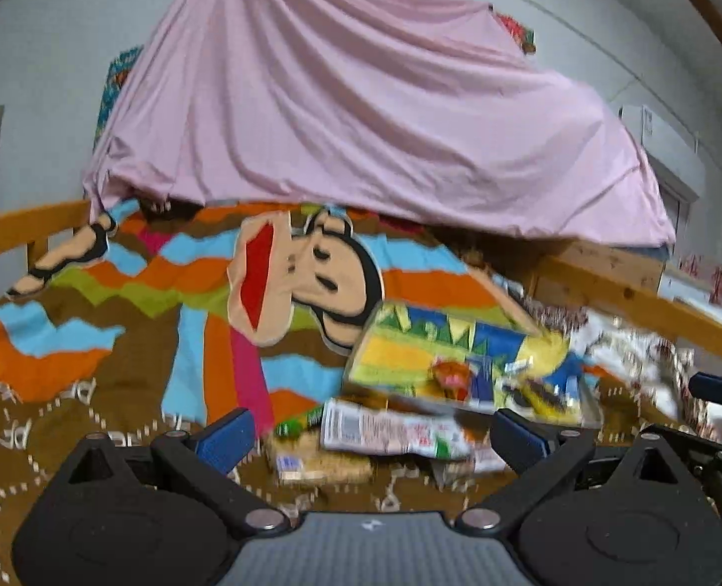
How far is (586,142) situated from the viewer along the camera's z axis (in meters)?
0.773

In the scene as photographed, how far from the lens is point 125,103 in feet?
2.185

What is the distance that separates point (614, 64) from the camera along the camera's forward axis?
3.951 ft

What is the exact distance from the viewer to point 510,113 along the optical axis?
77.1 centimetres

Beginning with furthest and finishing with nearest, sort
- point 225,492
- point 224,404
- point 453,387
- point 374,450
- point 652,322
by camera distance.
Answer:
point 652,322
point 453,387
point 224,404
point 374,450
point 225,492

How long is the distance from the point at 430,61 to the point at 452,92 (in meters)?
0.098

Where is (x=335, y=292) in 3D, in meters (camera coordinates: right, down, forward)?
(-0.042, -0.001, 0.621)

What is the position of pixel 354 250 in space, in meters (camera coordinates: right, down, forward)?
(-0.012, -0.081, 0.703)

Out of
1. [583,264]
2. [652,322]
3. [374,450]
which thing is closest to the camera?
[374,450]

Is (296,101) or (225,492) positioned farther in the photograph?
(296,101)

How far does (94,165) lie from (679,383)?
1.203 metres

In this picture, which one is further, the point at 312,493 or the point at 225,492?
the point at 312,493

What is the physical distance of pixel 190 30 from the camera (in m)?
0.729

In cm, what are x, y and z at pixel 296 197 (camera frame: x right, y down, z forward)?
(-13.7, -20.4, 76.4)

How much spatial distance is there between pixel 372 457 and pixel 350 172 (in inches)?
25.09

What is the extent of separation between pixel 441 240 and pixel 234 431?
0.819 m

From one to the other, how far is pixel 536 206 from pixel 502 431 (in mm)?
822

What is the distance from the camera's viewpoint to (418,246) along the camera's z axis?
76.2 cm

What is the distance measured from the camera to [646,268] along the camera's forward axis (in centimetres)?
59.9

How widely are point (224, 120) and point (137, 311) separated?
60.7 cm

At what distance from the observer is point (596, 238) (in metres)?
0.781

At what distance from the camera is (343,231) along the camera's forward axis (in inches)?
28.65

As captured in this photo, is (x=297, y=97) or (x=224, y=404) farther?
(x=297, y=97)
